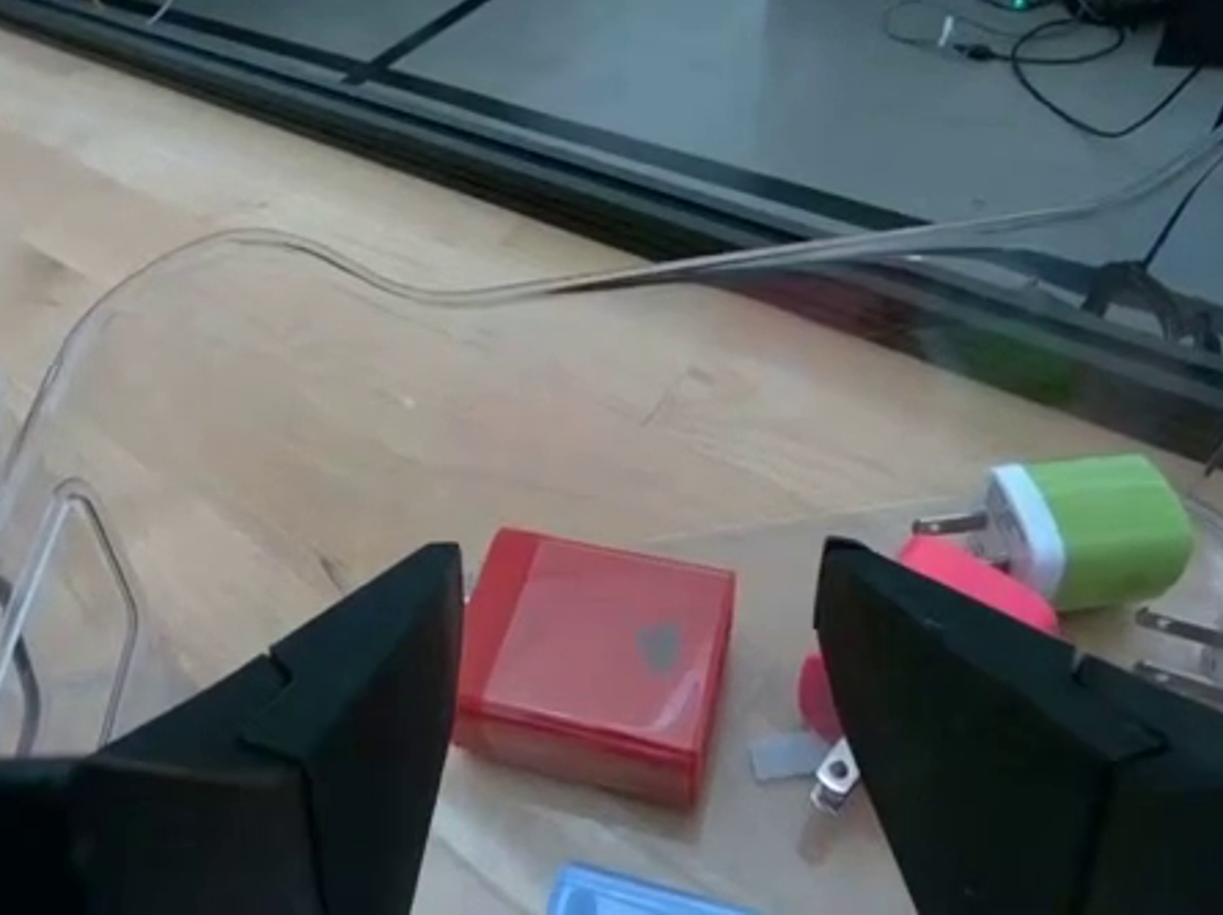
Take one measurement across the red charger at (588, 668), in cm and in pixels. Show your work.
True size ≈ 4.8 cm
Edges: (567, 778), (612, 552)
Size in pixels = √((612 − 567)² + (778 − 552)²) = 230 px
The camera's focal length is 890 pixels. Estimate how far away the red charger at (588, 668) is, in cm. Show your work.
Depth = focal length × true size / size in pixels = 890 × 4.8 / 230 = 18.6 cm
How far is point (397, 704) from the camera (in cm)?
7.8
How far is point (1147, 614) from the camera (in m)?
0.185
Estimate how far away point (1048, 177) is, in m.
1.632
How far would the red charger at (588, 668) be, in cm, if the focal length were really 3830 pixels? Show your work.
Depth = focal length × true size / size in pixels = 3830 × 4.8 / 230 = 79.9 cm
